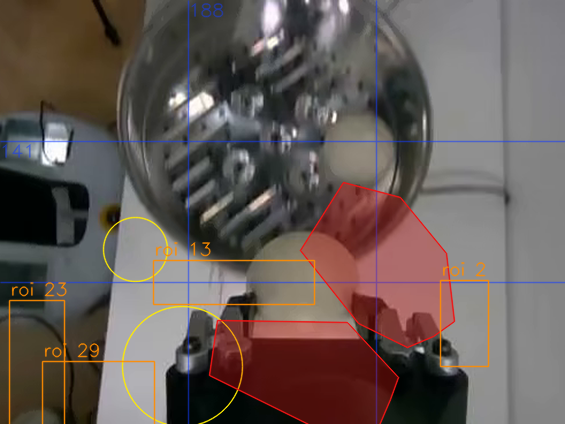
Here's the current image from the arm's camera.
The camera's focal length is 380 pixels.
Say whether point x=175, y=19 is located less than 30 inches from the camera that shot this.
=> yes
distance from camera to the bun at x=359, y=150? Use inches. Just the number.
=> 15.4
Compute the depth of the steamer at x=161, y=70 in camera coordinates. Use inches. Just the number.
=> 16.1
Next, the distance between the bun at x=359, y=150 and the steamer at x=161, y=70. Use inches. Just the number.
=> 8.9
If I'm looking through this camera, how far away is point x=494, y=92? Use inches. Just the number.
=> 25.1
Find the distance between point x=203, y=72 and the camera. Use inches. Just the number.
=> 16.5
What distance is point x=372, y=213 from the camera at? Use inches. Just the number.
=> 16.4
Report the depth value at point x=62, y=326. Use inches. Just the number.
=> 47.1
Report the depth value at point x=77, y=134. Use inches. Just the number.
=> 41.8
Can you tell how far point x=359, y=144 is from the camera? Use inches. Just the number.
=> 15.4
